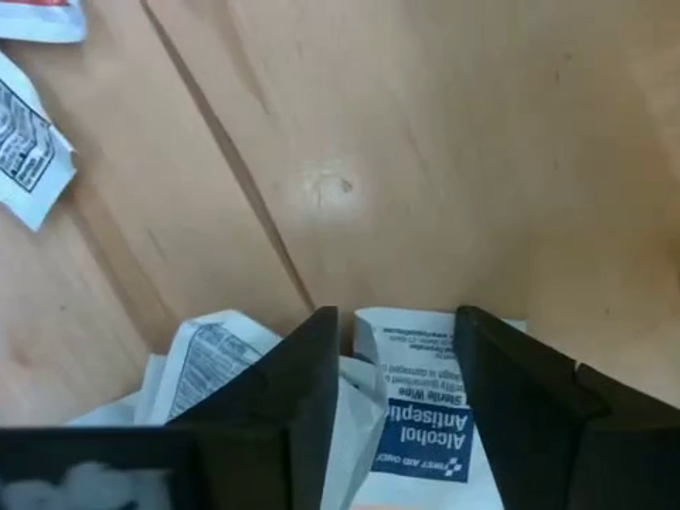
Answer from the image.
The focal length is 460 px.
Guess how far pixel column 284, row 217 is from the lens. In cm, please. Format: JSON

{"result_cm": 11.3}

How far does the camera sit from pixel column 183, row 301 (cm)? Format: JSON

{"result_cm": 12.2}

Estimate depth: pixel column 374, row 309. In cm, please. Format: JSON

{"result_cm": 11.2}

